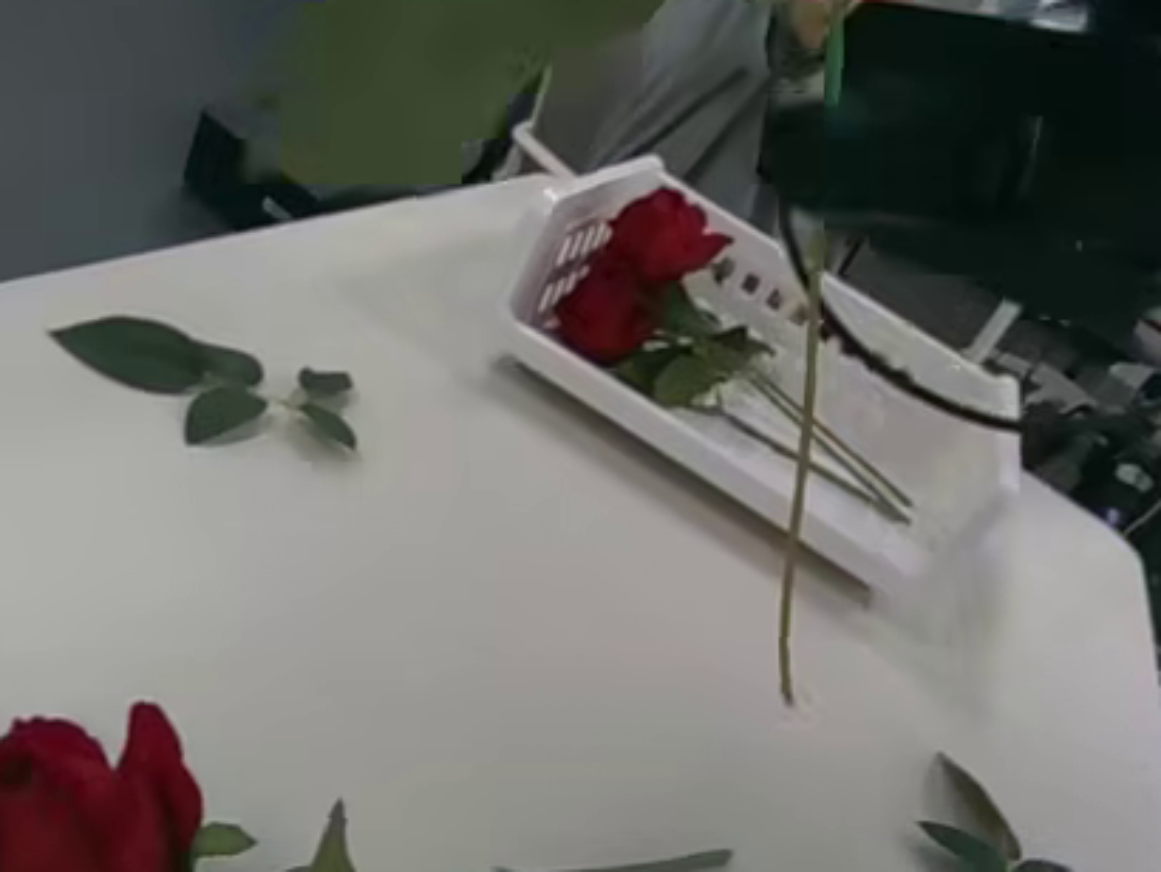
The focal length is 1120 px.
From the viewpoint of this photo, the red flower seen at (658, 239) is 78.2cm away.
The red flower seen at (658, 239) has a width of 6.8cm.
